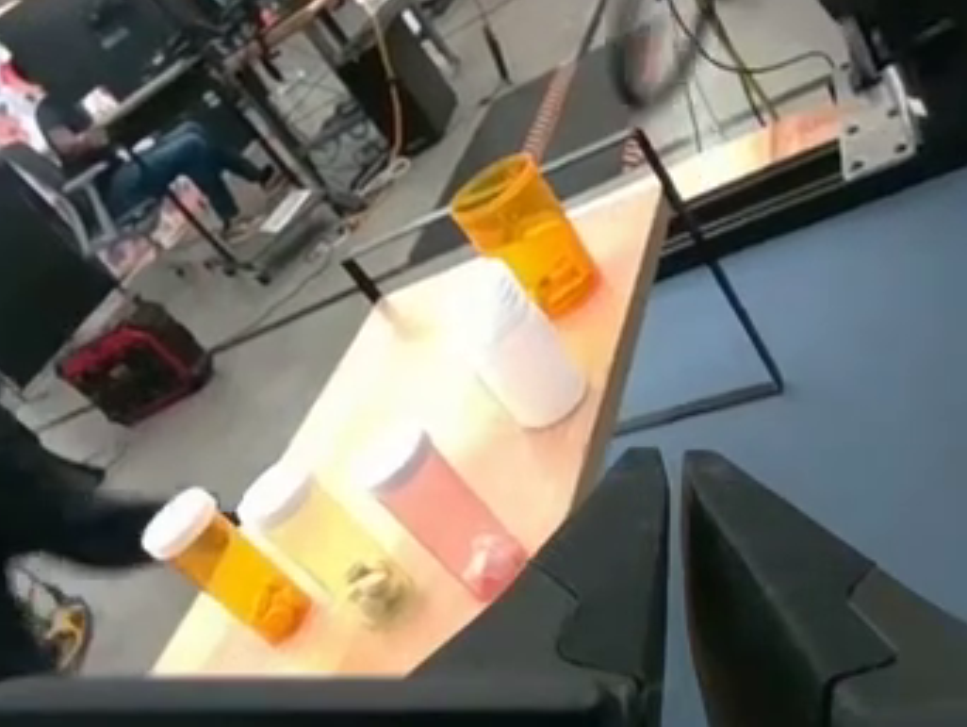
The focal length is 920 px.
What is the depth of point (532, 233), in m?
0.404
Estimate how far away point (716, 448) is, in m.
0.520
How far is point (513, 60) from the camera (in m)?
4.248
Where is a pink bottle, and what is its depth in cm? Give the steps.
Position in the image: (408, 476)
Edges: (417, 537), (467, 486)
Span in pixels = sqrt((467 - 417)**2 + (537 - 486)**2) = 71 px
Actual span ~ 2.2 cm
Distance = focal length * actual span / span in pixels = 920 * 2.2 / 71 = 28.5 cm
